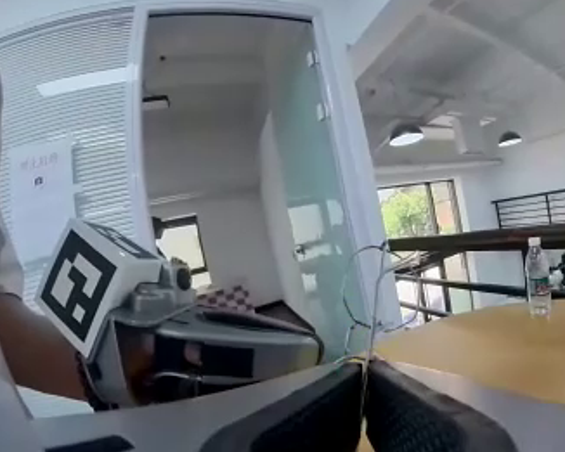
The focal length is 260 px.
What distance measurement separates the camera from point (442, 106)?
17.125 ft

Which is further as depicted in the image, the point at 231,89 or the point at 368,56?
the point at 231,89

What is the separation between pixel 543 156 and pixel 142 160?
358.31 inches

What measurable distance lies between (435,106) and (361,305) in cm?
594.9

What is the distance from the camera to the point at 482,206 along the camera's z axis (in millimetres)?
7050

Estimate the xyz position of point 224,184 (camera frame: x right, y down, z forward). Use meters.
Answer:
(-1.044, -0.733, 4.839)

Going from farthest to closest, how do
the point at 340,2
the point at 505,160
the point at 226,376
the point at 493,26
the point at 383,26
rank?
the point at 505,160 → the point at 493,26 → the point at 340,2 → the point at 383,26 → the point at 226,376

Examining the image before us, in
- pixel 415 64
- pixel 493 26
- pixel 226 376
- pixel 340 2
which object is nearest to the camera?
pixel 226 376

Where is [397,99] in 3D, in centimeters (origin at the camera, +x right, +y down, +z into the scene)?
(235.4, -281.9, 501.0)

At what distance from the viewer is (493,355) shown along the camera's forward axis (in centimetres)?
47.9

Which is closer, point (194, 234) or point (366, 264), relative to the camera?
point (366, 264)

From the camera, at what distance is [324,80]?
1.549 meters

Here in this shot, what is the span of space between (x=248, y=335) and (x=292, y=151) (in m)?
2.289

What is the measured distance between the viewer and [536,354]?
15.58 inches

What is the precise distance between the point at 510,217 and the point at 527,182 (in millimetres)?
1415

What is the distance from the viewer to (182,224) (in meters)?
5.033

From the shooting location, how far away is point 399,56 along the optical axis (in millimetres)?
3858

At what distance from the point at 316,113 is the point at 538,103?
7870mm

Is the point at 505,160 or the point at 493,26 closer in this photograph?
the point at 493,26

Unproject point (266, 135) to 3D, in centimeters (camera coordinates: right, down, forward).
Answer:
(-27.9, -133.2, 392.3)

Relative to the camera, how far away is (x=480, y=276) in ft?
19.949

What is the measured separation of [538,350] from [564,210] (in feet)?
28.118

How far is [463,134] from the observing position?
13.678 feet
